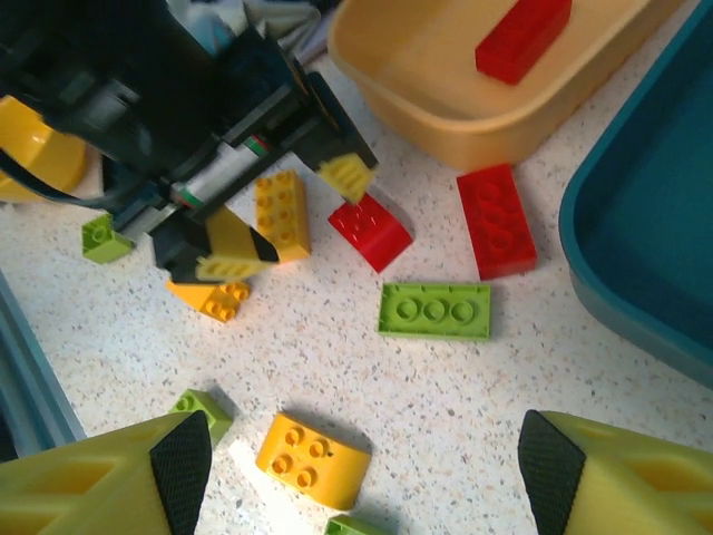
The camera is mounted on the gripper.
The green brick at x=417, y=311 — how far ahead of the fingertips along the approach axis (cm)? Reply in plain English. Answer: Along where the gripper points, the separation between its tips and the green brick at x=417, y=311 is 15.2 cm.
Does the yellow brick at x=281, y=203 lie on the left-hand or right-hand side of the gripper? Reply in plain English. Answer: In this image, the yellow brick at x=281, y=203 sits on the gripper's left.
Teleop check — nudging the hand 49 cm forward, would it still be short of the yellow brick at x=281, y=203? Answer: no
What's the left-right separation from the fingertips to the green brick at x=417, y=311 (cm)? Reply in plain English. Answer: Lining my fingers up with the green brick at x=417, y=311 takes a sideways move of 3.3 cm right.
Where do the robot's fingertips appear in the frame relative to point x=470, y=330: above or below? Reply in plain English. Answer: In the frame, the robot's fingertips are below point x=470, y=330.
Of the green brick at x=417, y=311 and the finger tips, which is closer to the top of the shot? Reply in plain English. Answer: The green brick at x=417, y=311 is nearer the top of the shot than the finger tips.
